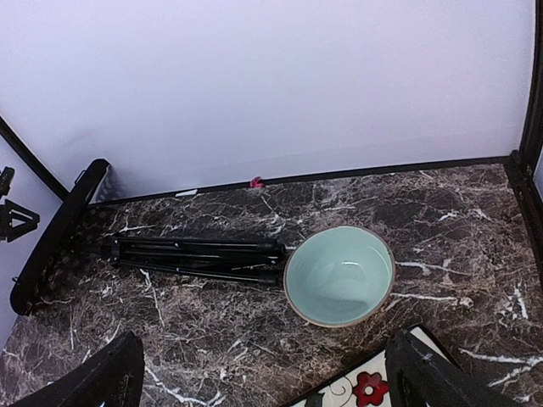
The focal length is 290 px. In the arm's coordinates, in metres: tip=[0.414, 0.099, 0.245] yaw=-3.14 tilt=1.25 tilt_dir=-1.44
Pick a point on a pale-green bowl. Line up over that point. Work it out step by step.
Pale-green bowl: at (340, 273)
Spot straight below the gripper: (345, 402)
Error right in the image ~ 0.015 m
Error up in the image ~ 0.143 m
Image right, in the arm's axes = (cos(yaw), sin(yaw)) = (cos(-3.14), sin(-3.14)) = (-1.000, -0.002)
Image up, in the arm's axes = (-sin(yaw), cos(yaw)) = (0.002, -1.000)
Move = error right * image right + error up * image up = 0.015 * (-1.000, -0.002) + 0.143 * (0.002, -1.000) = (-0.015, -0.143) m
Target = tip + move = (0.414, 0.099) + (-0.015, -0.143) = (0.399, -0.044) m
Length of the move = sqrt((-0.015)**2 + (-0.143)**2) = 0.144 m
Lined up already (within 0.02 m)? 0.144 >= 0.02, so no
